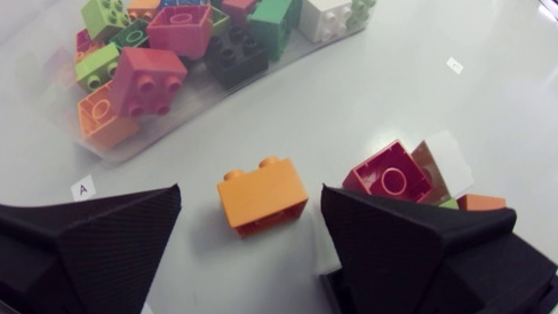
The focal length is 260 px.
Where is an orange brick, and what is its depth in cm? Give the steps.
Location: (261, 195)
Endpoints: (224, 210), (301, 181)
Size in the image = √((301 - 224)² + (210 - 181)²) = 82 px
Physical size ≈ 3.2 cm
Distance = focal length × physical size / size in the image = 260 × 3.2 / 82 = 10.1 cm
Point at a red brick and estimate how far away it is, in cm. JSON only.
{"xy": [388, 172], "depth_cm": 10.5}
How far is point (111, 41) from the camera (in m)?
0.083
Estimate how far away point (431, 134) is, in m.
0.136
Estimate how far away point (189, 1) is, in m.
0.091
